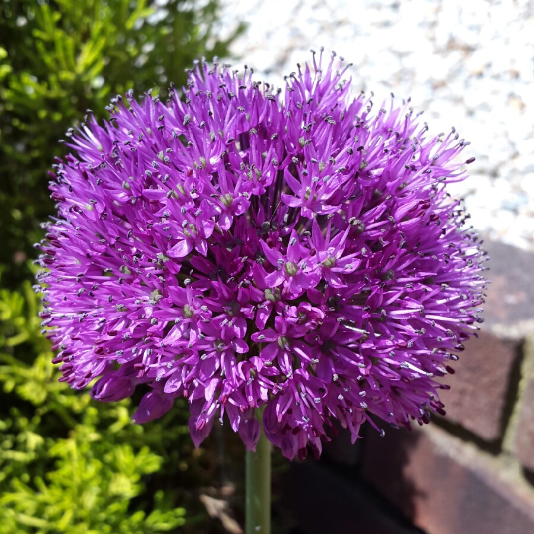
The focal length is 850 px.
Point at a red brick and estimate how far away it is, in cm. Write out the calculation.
Pixel: (481, 385)
Edge pixels: (470, 431), (493, 336)
Apparent size = √((493 - 470)² + (431 - 336)²) = 98 px
True size ≈ 7.0 cm
Distance from the camera = focal length × true size / apparent size = 850 × 7.0 / 98 = 60.7 cm
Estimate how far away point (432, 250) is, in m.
0.409
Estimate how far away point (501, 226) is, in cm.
72.0
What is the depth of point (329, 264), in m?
0.379
